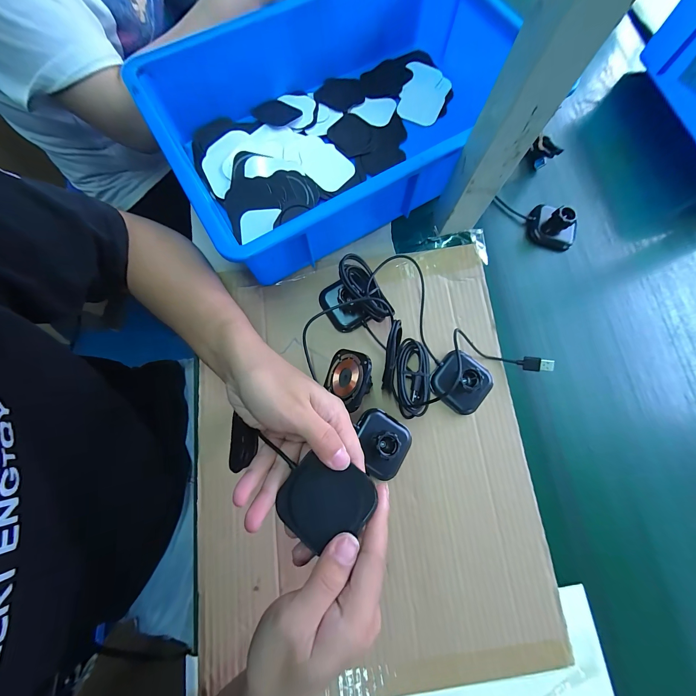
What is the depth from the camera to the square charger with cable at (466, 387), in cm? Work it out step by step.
Edge pixels: (437, 366), (483, 400)
Physical span parallel to the image plane ~ 6.1 cm
Span in the image = sqrt((483 - 437)**2 + (400 - 366)**2) = 57 px
Focal length ~ 290 px
Distance = focal length * physical span / span in the image = 290 * 6.1 / 57 = 31.0 cm
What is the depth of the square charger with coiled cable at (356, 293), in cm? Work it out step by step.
Edge pixels: (343, 256), (379, 322)
Physical span parallel to the image plane ~ 8.3 cm
Span in the image = sqrt((379 - 343)**2 + (322 - 256)**2) = 75 px
Distance = focal length * physical span / span in the image = 290 * 8.3 / 75 = 32.1 cm
